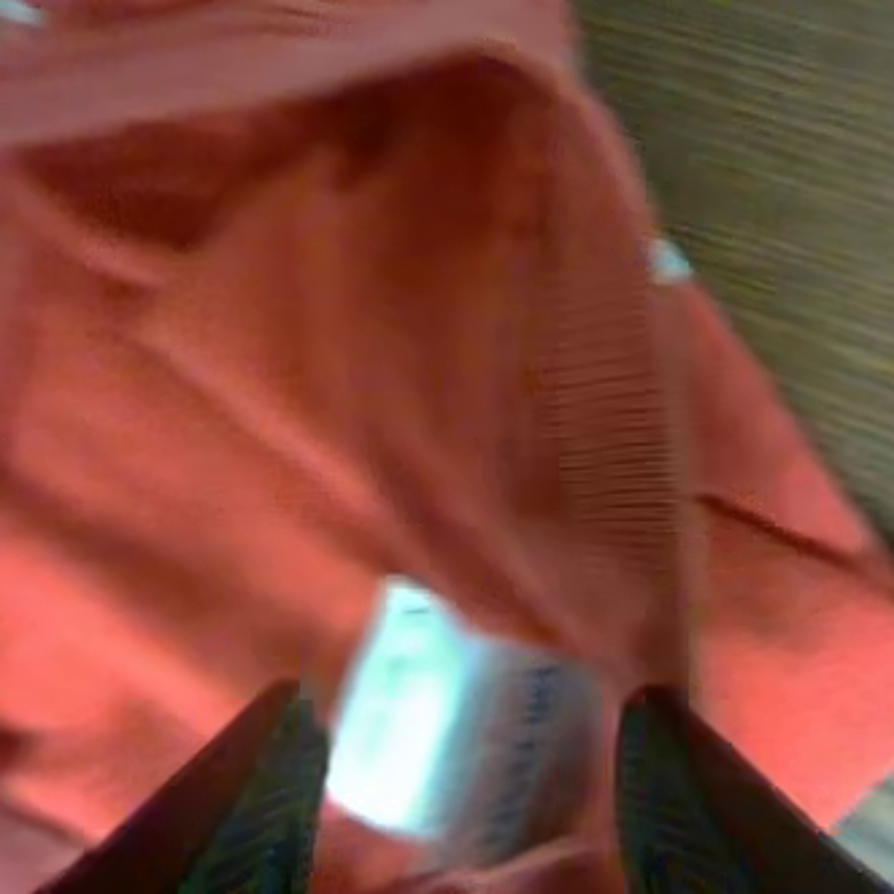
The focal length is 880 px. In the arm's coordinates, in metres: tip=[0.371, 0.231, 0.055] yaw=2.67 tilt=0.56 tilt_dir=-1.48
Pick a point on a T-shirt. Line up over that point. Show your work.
T-shirt: pixel (206, 409)
Where the gripper would land: (521, 672)
Error right in the picture ≈ -0.047 m
Error up in the picture ≈ 0.035 m
Picture right, in the arm's axes = (cos(yaw), sin(yaw)) = (cos(2.67), sin(2.67)) = (-0.891, 0.454)
Picture up, in the arm's axes = (-sin(yaw), cos(yaw)) = (-0.454, -0.891)
Move = error right × picture right + error up × picture up = -0.047 × (-0.891, 0.454) + 0.035 × (-0.454, -0.891) = (0.026, -0.053) m
Goal = tip + move = (0.371, 0.231) + (0.026, -0.053) = (0.397, 0.178) m
Distance to move = √(0.026² + (-0.053)²) = 0.059 m
Lined up to begin with (within 0.02 m)? 0.059 ≥ 0.02, so no
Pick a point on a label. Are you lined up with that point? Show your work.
Label: pixel (417, 706)
Where the gripper would land: (521, 672)
Error right in the picture ≈ -0.015 m
Error up in the picture ≈ -0.005 m
Picture right, in the arm's axes = (cos(yaw), sin(yaw)) = (cos(2.67), sin(2.67)) = (-0.891, 0.454)
Picture up, in the arm's axes = (-sin(yaw), cos(yaw)) = (-0.454, -0.891)
Move = error right × picture right + error up × picture up = -0.015 × (-0.891, 0.454) + (-0.005) × (-0.454, -0.891) = (0.016, -0.002) m
Goal = tip + move = (0.371, 0.231) + (0.016, -0.002) = (0.387, 0.229) m
Distance to move = √(0.016² + (-0.002)²) = 0.016 m
Lined up (within 0.02 m)? 0.016 < 0.02, so yes
